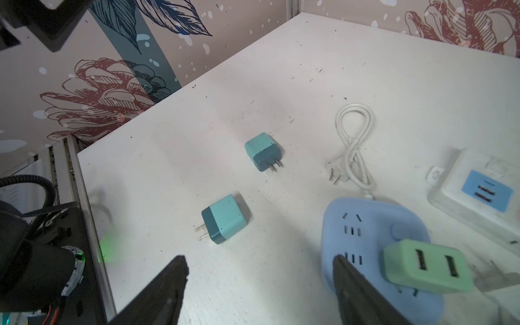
If x-coordinates increased from the right edge toward the left edge, would the power strip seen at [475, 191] have a lower x-coordinate than the teal plug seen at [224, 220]?
(A) no
(B) yes
Answer: B
To blur out the power strip for privacy, which half of the image should I blur, right or left?
(A) left
(B) right
Answer: B
Which way, left or right, is the correct direction to pan the camera to centre the round blue socket hub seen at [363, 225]?
(A) left
(B) right
Answer: B
Turn the image a quarter turn counterclockwise. Which of the blue socket block seen at [264, 151] or the teal plug would then be further right?
(A) the blue socket block
(B) the teal plug
Answer: B
In image coordinates where y increases downward, which object has the bigger y value: the teal plug or the blue socket block seen at [264, 151]?
(A) the blue socket block
(B) the teal plug
Answer: B
To widen the gap between the blue socket block seen at [264, 151] and the round blue socket hub by moving only the round blue socket hub, should it be shoved left or right in the image?
(A) left
(B) right
Answer: B
